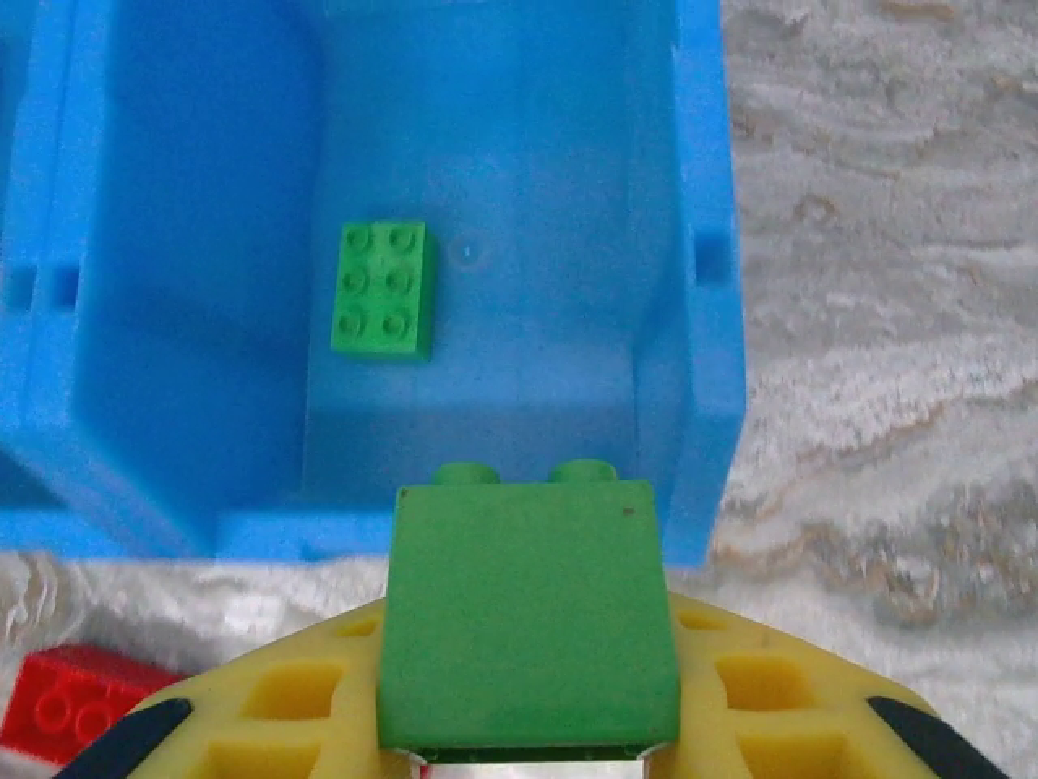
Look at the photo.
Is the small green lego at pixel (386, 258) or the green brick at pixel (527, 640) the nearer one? The green brick, I think.
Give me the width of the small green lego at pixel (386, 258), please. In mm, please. roughly 35 mm
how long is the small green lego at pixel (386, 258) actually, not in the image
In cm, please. It measures roughly 4.9 cm.
